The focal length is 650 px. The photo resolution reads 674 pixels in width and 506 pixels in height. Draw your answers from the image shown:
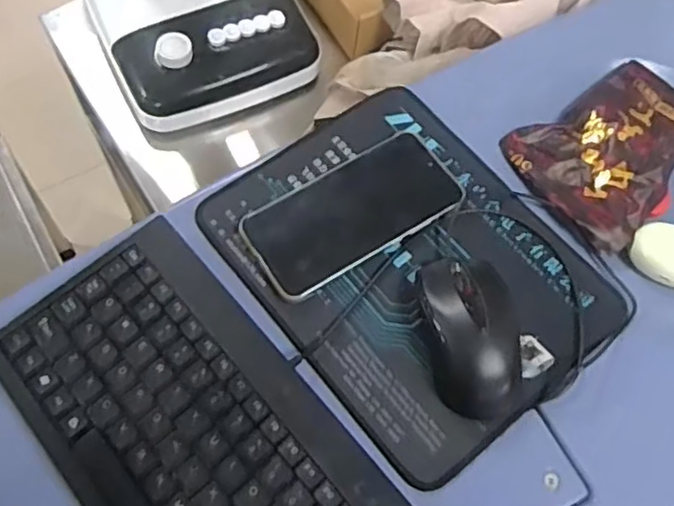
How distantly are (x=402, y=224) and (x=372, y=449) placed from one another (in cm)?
16.1

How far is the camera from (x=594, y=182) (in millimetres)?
529

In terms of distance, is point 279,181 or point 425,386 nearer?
point 425,386

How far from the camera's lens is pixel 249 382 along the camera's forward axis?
40.4 cm

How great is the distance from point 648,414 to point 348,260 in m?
0.224

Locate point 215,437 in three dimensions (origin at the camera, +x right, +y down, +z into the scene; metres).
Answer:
(-0.074, 0.111, 0.389)

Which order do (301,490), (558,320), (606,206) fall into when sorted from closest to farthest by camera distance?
(301,490)
(558,320)
(606,206)

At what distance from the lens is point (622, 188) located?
52.8 centimetres

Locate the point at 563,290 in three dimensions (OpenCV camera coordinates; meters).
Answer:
(0.161, 0.026, 0.478)

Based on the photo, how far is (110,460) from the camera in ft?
1.252

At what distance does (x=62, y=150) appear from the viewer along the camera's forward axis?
4.894 feet

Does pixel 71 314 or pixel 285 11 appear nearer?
pixel 71 314

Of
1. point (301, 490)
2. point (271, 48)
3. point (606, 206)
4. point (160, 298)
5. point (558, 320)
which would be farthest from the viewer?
point (271, 48)

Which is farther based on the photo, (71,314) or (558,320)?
(558,320)

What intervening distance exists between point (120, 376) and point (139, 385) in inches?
0.53

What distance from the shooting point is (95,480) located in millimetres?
378

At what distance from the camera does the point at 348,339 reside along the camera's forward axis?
0.448 m

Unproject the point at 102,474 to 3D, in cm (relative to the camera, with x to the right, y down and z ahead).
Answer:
(-13.9, 13.1, 37.9)

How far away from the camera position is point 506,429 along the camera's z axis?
0.435 m

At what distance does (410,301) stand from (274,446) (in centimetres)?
14.2

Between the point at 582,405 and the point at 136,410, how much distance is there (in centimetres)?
29.0

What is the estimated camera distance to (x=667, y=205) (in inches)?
21.36

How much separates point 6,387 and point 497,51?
47.2 cm
